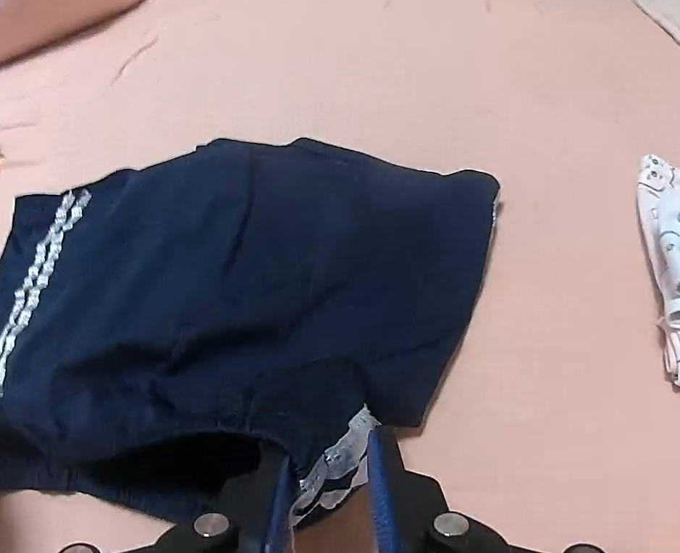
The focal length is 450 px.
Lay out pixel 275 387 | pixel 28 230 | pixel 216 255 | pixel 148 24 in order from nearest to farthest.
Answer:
pixel 275 387 < pixel 216 255 < pixel 28 230 < pixel 148 24

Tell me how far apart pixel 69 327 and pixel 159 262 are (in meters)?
0.06

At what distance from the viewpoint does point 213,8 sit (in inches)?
21.55

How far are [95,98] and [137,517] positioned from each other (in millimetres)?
438

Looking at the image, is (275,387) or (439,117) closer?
(275,387)

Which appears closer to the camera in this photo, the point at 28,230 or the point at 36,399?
the point at 36,399

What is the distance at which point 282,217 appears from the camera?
0.715ft

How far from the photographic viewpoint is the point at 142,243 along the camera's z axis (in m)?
0.22

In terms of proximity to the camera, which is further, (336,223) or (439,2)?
(439,2)

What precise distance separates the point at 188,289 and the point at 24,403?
0.10 m

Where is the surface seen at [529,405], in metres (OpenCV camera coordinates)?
(0.076, 0.050, 0.162)

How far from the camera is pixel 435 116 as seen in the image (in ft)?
0.95

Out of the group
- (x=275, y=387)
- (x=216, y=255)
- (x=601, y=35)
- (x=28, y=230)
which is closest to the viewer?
(x=275, y=387)

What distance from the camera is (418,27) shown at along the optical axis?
1.308 feet

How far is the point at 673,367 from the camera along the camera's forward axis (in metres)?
0.16

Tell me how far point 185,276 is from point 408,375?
11.1cm

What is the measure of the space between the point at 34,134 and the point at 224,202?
0.35 metres

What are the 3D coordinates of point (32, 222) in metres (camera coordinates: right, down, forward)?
(-0.224, -0.045, 0.269)

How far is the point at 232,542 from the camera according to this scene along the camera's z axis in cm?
7.0

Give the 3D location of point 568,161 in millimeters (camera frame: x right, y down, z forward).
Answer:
(144, -75, 249)

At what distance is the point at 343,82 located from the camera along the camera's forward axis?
13.09 inches

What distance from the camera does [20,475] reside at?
16.1 centimetres

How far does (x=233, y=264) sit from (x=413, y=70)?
23.7 centimetres
